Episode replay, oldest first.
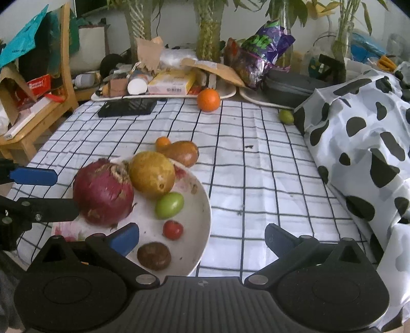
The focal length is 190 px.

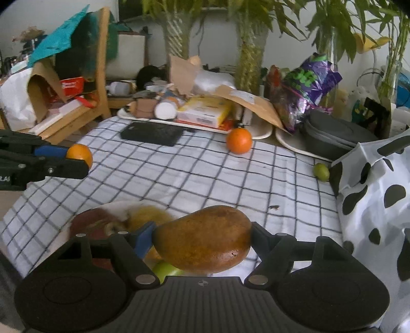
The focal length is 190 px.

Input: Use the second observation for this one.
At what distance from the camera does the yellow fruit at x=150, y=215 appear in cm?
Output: 19.5cm
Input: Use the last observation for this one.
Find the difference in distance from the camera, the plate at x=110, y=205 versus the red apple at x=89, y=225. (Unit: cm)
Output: 7.6cm
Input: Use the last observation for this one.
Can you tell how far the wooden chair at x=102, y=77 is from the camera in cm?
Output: 73.2cm
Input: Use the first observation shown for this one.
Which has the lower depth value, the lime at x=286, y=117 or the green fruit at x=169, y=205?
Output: the green fruit
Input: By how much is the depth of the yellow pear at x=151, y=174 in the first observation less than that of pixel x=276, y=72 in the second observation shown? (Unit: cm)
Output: 46.3cm
